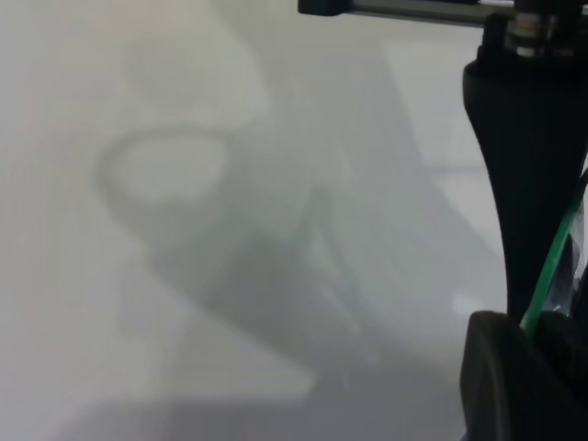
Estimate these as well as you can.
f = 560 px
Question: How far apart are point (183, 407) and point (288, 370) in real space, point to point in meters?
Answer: roughly 0.039m

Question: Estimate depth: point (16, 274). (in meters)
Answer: roughly 0.201m

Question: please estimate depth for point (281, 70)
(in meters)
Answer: roughly 0.260m

